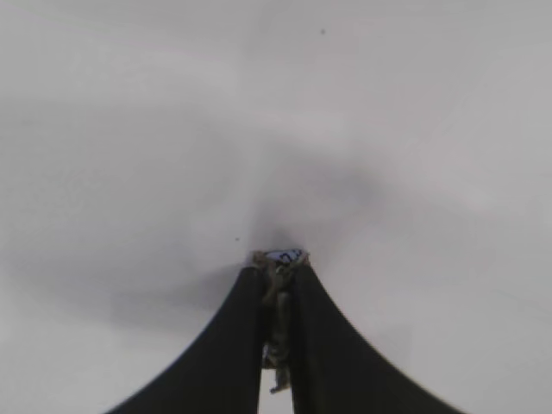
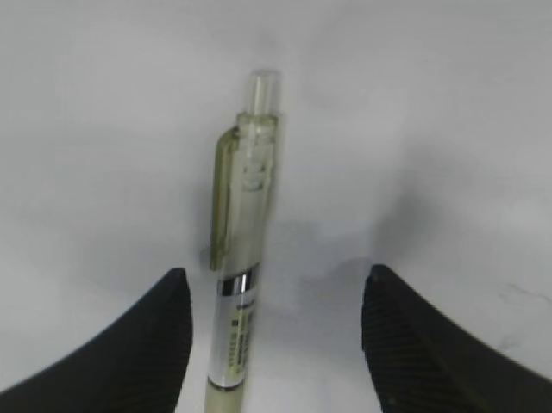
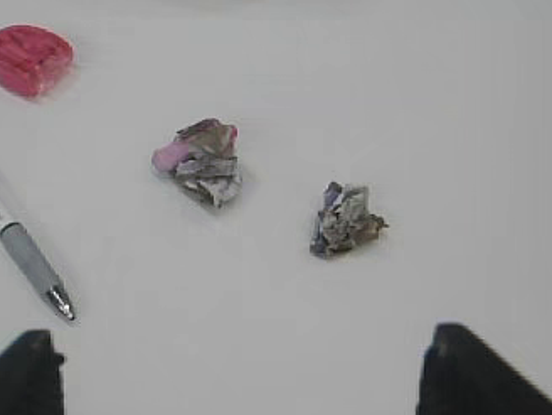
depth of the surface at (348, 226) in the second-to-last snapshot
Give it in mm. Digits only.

122

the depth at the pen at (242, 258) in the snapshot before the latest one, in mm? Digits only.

120

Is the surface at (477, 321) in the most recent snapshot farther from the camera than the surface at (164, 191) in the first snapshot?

yes

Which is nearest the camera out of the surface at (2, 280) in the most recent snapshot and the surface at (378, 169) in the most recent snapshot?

surface at (2, 280) in the most recent snapshot

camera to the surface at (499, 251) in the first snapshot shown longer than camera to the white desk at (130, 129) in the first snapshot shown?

yes

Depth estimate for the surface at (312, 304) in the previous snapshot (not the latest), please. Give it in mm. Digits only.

132

